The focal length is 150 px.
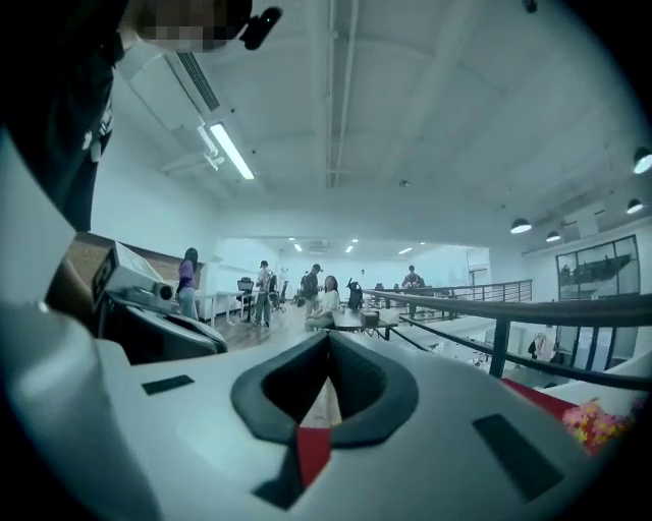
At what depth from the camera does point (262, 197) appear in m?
3.65

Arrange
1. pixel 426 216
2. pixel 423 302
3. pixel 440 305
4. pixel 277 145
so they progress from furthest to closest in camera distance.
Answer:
pixel 426 216 > pixel 277 145 > pixel 423 302 > pixel 440 305

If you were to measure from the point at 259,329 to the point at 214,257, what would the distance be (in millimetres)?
2105

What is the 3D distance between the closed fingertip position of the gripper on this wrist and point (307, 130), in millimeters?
3049

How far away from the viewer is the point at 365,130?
2.23 metres

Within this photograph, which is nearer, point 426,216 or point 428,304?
point 428,304

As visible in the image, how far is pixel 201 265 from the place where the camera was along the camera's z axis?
3.16 m

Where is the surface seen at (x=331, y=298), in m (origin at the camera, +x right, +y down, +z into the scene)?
(0.085, 0.732, 2.508)

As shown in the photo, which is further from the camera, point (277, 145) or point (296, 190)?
point (296, 190)

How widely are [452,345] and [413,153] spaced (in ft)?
15.74

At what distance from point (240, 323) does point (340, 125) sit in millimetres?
4707

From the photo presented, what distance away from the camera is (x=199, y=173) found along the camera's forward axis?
2.52 meters

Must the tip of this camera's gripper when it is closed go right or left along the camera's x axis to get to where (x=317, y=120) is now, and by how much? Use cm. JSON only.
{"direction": "left", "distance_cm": 13.5}

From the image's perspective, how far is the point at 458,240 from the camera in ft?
11.16

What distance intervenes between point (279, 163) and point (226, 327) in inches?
150.84

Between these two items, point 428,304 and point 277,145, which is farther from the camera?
point 277,145

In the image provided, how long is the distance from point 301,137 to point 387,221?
2623 mm

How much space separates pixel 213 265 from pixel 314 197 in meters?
3.11

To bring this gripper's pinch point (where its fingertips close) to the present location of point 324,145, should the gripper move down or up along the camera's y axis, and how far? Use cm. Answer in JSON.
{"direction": "up", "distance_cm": 202.2}

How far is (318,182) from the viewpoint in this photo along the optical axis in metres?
3.52

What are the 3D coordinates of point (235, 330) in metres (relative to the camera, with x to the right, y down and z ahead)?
(-1.971, 1.632, 2.836)

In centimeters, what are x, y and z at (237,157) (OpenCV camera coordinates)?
(-137.4, -152.3, 192.9)

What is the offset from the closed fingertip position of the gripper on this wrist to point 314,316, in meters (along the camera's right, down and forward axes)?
(-0.200, 0.990, 2.354)

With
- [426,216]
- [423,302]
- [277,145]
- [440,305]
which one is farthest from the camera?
[426,216]

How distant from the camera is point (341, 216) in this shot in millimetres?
3581

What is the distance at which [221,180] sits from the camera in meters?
3.05

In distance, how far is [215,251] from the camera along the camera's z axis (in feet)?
11.04
